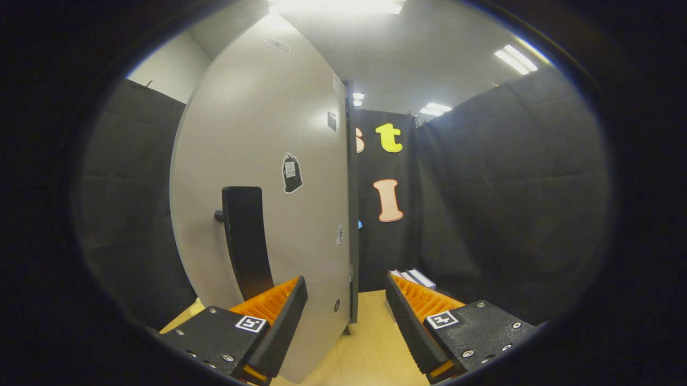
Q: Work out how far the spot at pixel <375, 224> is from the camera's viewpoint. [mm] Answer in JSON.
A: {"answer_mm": 1164}
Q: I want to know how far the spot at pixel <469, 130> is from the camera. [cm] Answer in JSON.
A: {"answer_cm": 81.0}
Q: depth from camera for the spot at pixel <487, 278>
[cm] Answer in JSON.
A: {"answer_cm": 61.3}
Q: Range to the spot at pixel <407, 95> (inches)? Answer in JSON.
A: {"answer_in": 100.8}
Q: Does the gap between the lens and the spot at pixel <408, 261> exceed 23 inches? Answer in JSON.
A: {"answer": true}
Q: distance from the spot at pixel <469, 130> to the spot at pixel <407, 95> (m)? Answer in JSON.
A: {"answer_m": 2.354}
